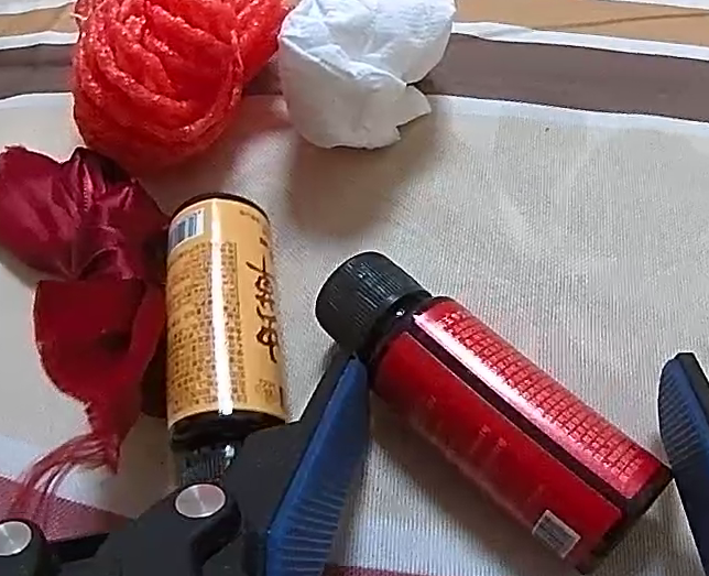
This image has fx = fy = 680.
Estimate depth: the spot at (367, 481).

0.123 m

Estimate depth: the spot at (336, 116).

0.149 m

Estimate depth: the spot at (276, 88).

0.190 m

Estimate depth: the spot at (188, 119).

0.150 m

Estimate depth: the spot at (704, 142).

0.158 m

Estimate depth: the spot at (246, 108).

0.187 m

